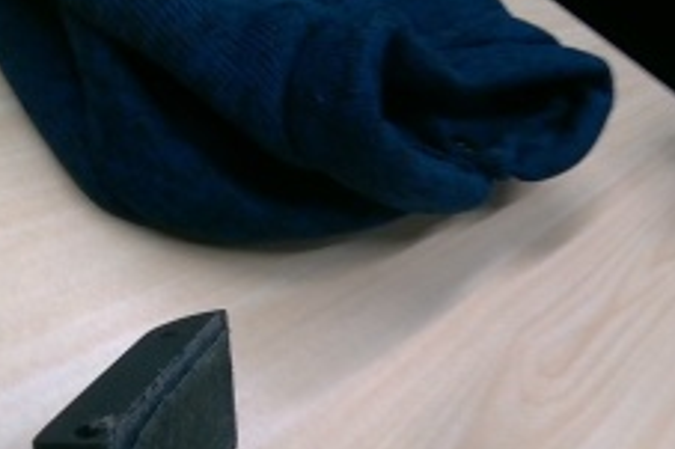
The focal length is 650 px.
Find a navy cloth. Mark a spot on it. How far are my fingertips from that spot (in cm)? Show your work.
Where the fingertips would meet: pixel (472, 346), depth ~ 11.2 cm
Navy cloth: pixel (263, 108), depth ~ 15.8 cm
Forward = object depth - fingertip depth = 15.8 - 11.2 = 4.6 cm
Right of the fingertips ~ -4.7 cm
Down from the fingertips ~ -5.6 cm
Total distance = sqrt(forward**2 + right**2 + down**2) = sqrt(4.6**2 + (-4.7)**2 + (-5.6)**2) = 8.6 cm
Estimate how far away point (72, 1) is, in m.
0.161
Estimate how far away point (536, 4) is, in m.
0.400
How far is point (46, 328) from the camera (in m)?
0.139
